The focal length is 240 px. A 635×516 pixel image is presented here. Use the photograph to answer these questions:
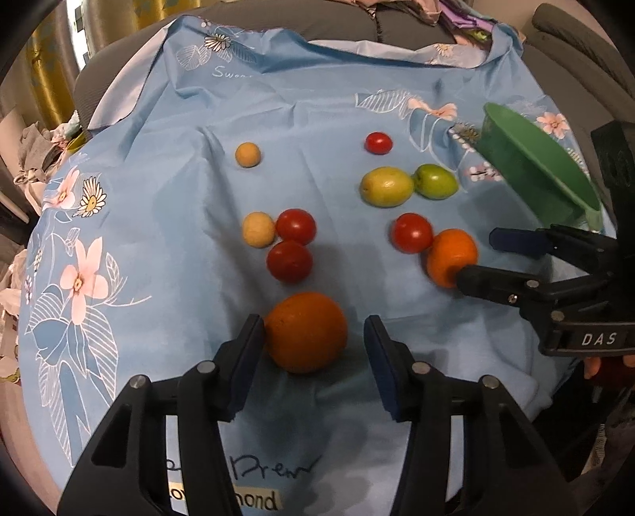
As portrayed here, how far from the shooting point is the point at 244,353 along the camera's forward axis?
8.4 cm

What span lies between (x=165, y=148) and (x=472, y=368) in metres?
0.324

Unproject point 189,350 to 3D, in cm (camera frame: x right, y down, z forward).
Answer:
(-8.3, 5.8, 13.3)

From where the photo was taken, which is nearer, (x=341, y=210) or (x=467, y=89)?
(x=341, y=210)

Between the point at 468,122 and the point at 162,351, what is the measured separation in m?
0.516

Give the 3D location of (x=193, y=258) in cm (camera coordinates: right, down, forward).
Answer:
(-8.3, -0.1, 14.6)

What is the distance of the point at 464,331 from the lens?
11.0cm

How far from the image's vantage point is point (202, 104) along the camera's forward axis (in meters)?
0.296

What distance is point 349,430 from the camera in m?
0.097

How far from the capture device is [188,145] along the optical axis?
0.656 ft

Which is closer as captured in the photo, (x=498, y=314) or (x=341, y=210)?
(x=498, y=314)

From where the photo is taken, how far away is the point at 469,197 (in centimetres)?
21.3

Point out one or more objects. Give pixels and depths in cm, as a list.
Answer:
- blue flowered cloth (178, 198): 18.4 cm
- orange (303, 331): 9.9 cm

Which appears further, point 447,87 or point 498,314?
point 447,87

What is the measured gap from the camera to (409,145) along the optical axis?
0.841 feet

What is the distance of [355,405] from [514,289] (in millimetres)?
98

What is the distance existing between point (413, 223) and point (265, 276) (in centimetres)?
11.1

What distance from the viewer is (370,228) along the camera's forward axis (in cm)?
19.0
